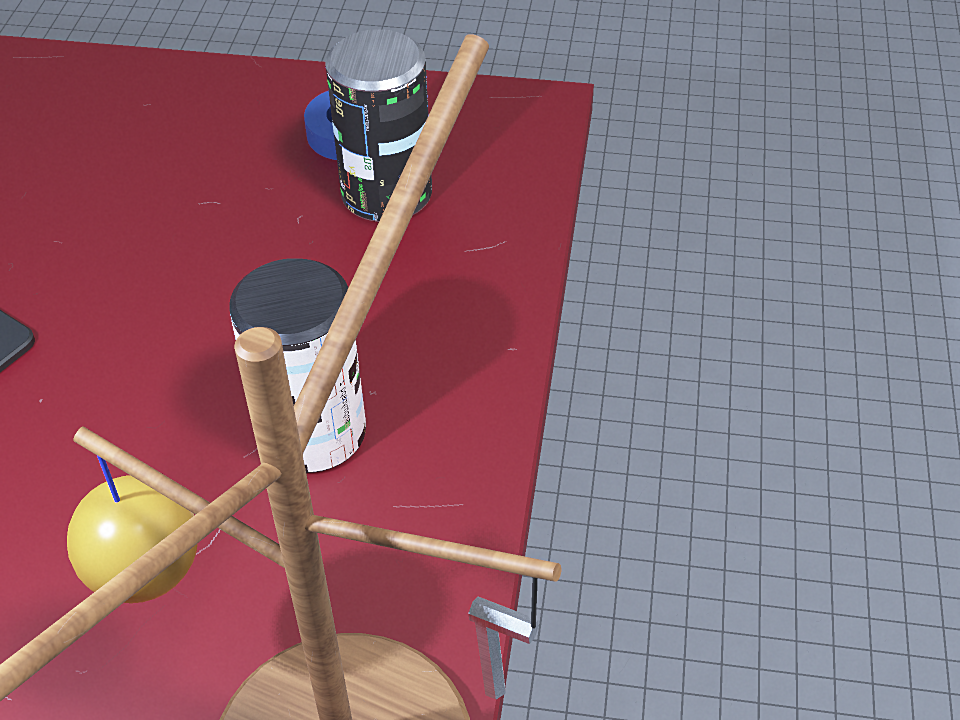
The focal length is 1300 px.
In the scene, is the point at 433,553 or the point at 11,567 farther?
the point at 11,567

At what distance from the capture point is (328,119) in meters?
0.990

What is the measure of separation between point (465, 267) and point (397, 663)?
31.1 centimetres

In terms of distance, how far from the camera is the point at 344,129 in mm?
872

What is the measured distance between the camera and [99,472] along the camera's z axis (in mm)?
785

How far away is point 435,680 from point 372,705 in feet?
0.114

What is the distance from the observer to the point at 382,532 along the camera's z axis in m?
0.479

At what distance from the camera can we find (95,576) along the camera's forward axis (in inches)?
22.05

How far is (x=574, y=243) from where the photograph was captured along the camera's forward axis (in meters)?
1.860

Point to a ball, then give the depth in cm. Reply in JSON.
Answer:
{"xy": [125, 535], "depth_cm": 55.5}

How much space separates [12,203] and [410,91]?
316 millimetres

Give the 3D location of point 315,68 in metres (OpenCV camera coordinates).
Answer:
(-0.133, -0.235, 1.051)

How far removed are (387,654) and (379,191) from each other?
1.140 feet

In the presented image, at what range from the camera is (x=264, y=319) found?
69.9 centimetres

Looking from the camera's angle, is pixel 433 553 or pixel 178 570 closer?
pixel 433 553

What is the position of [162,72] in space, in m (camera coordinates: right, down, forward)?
(-0.256, -0.232, 1.050)

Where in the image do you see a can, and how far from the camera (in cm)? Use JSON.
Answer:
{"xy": [376, 115], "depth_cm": 85.3}

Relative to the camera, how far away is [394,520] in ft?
2.491

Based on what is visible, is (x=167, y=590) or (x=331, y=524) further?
(x=167, y=590)
